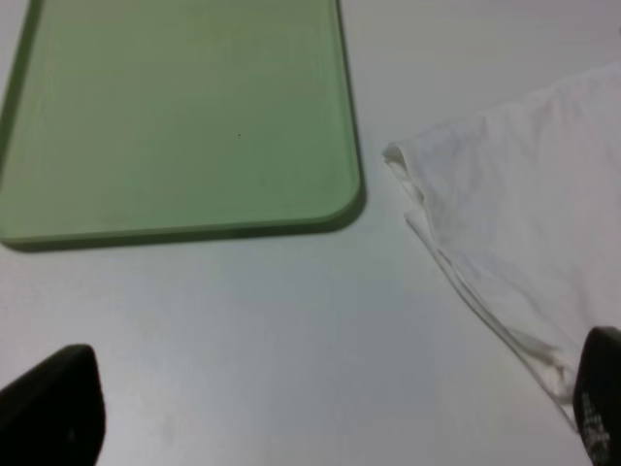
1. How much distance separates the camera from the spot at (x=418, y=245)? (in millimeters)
It's 408 mm away.
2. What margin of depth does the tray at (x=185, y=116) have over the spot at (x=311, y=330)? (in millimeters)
Around 78 mm deeper.
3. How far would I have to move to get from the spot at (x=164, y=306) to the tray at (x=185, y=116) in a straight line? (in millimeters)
155 mm or so.
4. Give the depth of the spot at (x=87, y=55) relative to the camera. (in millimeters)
485 mm or so.
